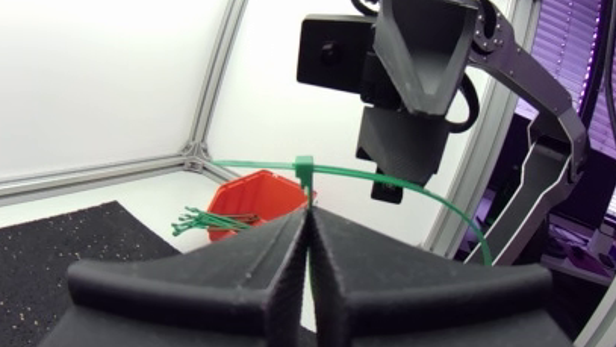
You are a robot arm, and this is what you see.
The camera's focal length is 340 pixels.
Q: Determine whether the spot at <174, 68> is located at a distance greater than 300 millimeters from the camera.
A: yes
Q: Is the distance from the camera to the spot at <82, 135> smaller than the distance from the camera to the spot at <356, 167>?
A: yes
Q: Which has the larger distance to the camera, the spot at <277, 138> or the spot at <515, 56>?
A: the spot at <277, 138>
